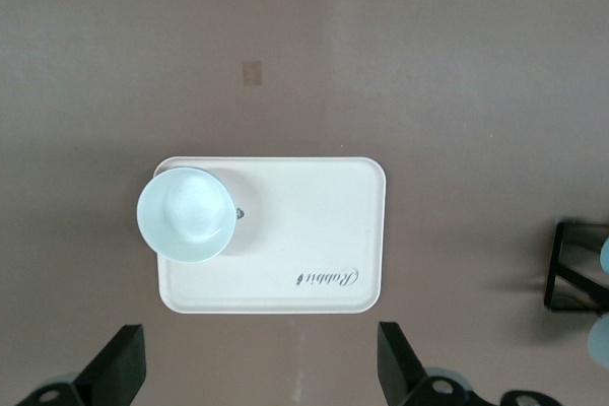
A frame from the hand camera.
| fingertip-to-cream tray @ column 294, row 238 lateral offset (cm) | 2 to the right |
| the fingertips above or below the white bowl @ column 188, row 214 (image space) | below |
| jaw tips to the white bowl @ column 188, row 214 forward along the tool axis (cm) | 35 |
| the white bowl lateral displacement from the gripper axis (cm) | 12 to the left |
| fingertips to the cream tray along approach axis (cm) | 37 |
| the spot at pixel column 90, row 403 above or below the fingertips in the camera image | below |
